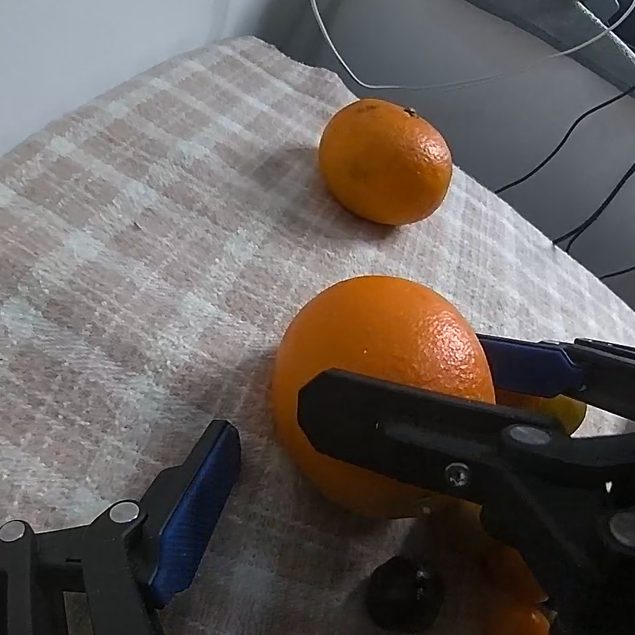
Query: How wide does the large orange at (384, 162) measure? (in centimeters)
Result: 6.8 centimetres
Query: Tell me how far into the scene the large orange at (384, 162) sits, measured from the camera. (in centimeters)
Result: 18.9 centimetres
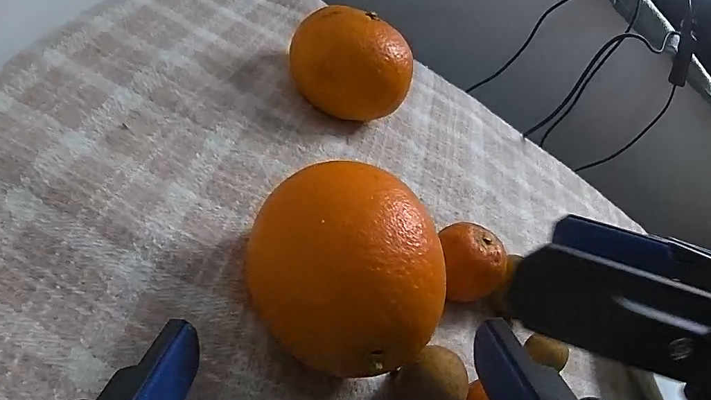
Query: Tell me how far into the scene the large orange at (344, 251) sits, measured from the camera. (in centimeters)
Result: 10.9 centimetres
